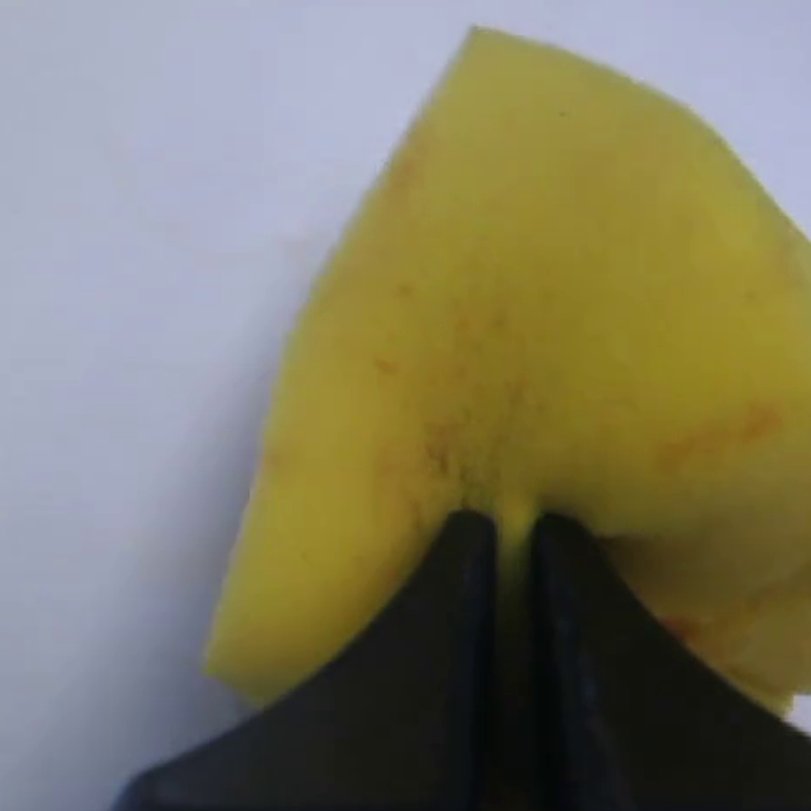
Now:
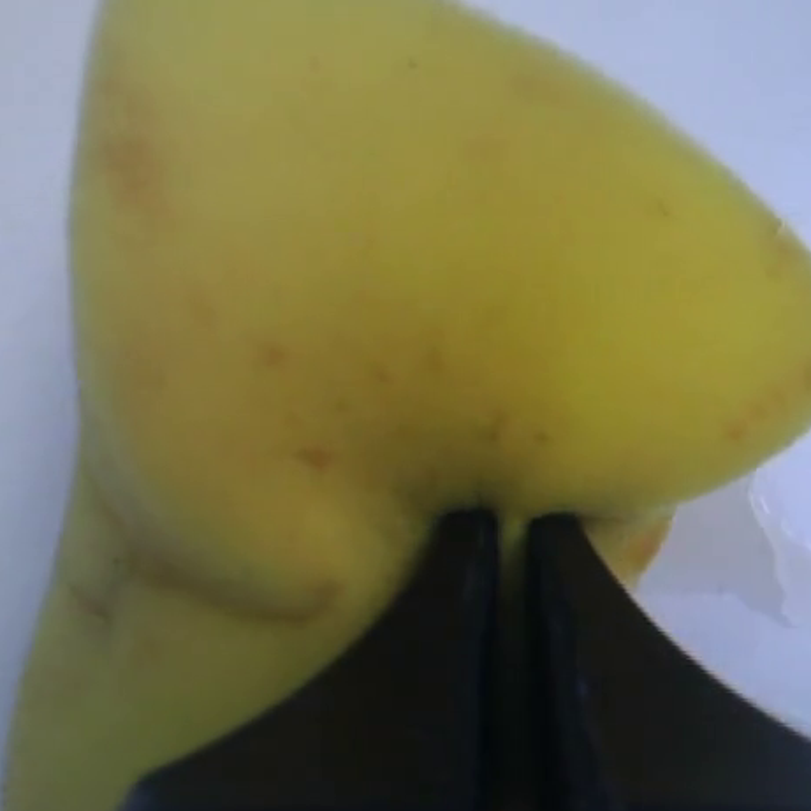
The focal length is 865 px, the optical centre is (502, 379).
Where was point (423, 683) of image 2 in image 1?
on the gripper
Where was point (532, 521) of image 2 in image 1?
on the gripper
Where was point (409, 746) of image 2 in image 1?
on the gripper
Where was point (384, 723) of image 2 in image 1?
on the gripper
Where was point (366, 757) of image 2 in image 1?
on the gripper
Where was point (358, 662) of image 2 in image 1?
on the gripper
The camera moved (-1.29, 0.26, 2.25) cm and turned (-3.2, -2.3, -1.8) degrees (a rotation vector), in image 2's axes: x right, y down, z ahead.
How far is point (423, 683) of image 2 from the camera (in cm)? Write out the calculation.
Same point in image 1: it moves with the camera, so can't triangulate
Depth ≈ 7.4 cm
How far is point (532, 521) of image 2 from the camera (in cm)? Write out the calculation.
Same point in image 1: it moves with the camera, so can't triangulate
Depth ≈ 11.4 cm
